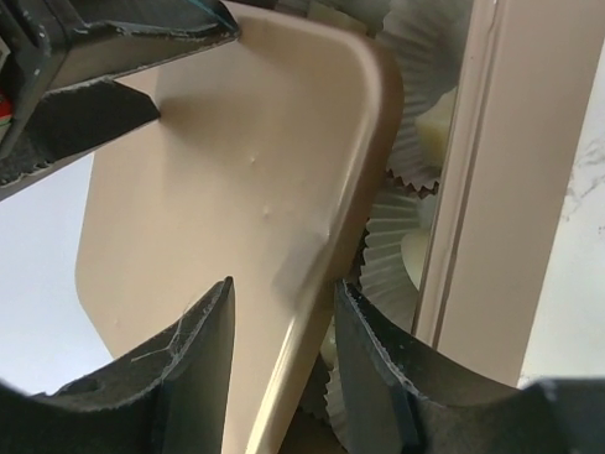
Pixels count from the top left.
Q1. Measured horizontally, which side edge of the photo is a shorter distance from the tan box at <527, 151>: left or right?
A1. Right.

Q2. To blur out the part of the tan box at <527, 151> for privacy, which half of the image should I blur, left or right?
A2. Right.

